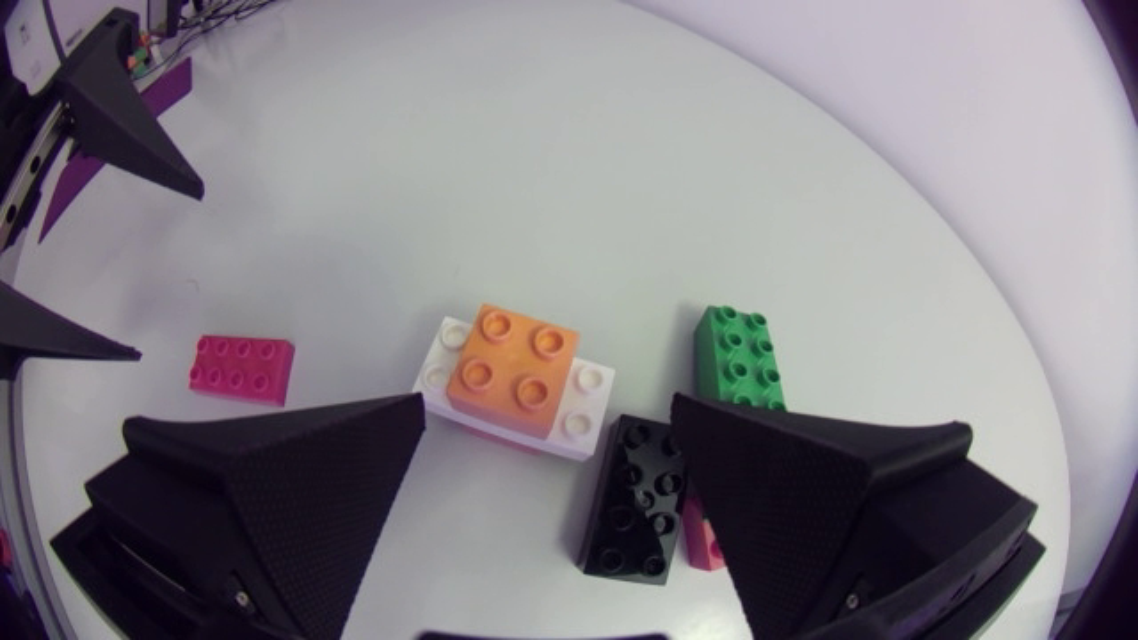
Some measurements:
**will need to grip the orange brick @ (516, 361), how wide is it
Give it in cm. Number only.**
3.0

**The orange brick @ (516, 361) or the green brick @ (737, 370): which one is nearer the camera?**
orange brick

